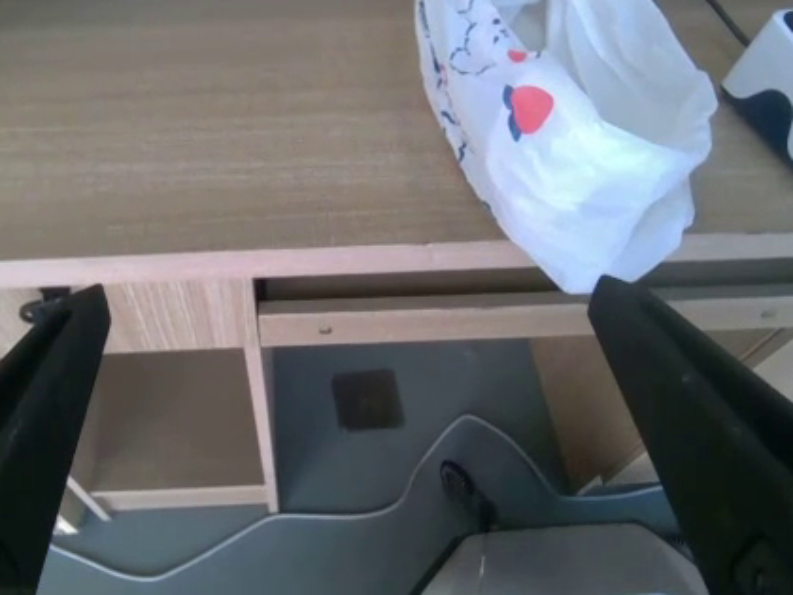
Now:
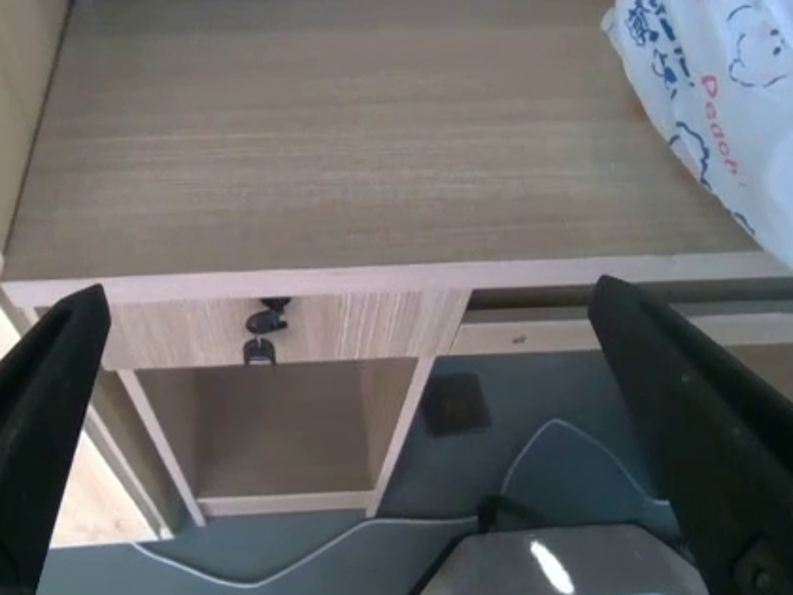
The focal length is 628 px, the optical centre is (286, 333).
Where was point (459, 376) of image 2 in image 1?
[377, 372]
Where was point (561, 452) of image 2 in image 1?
[470, 447]
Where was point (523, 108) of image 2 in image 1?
[319, 100]
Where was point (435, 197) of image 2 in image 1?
[204, 188]
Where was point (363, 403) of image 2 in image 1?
hidden
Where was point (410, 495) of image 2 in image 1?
[317, 490]
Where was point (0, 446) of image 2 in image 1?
on the gripper
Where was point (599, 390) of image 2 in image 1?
[513, 385]
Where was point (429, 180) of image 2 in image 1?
[204, 171]
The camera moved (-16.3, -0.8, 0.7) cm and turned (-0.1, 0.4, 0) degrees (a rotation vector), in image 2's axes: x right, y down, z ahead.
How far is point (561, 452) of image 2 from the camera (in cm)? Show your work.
In image 1: (470, 447)
Lens distortion: small
Without the rotation = (470, 447) rotated by (0.1, -0.4, 0) degrees = (465, 446)
Disparity in x = 465 - 561 = -96 px
Pixels from centre = 465 - 286 = 179 px
Depth = (focal length × move right - pixels from centre × move ahead) / disparity = (628 × (-16.3) - 179 × 0.7) / (-96) = (-10236.4 - 125.3) / (-96) = -10361.7 / (-96) = 107.9 cm
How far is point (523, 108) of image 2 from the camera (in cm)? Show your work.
In image 1: (319, 100)
Lens distortion: small
Without the rotation = (319, 100) rotated by (0.1, -0.4, 0) degrees = (315, 99)
Disparity in x = 315 - 523 = -208 px
Pixels from centre = 315 - 286 = 29 px
Depth = (focal length × move right - pixels from centre × move ahead) / disparity = (628 × (-16.3) - 29 × 0.7) / (-208) = (-10236.4 - 20.3) / (-208) = -10256.7 / (-208) = 49.3 cm
